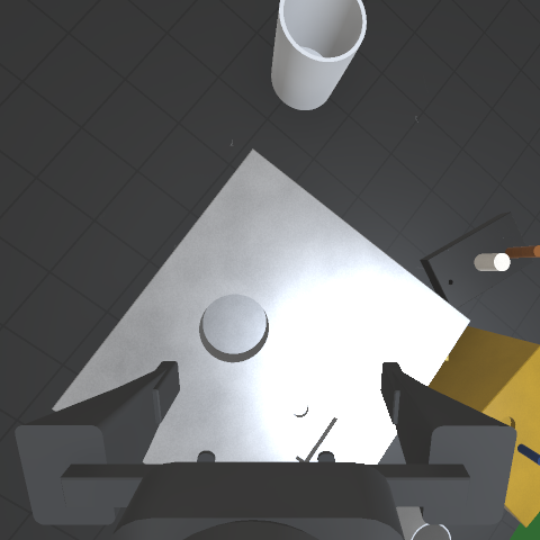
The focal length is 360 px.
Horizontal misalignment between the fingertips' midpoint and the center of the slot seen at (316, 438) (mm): 48
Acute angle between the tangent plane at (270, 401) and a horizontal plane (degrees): 0
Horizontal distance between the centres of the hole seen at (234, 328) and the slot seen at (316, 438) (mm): 75
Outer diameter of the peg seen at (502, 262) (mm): 14
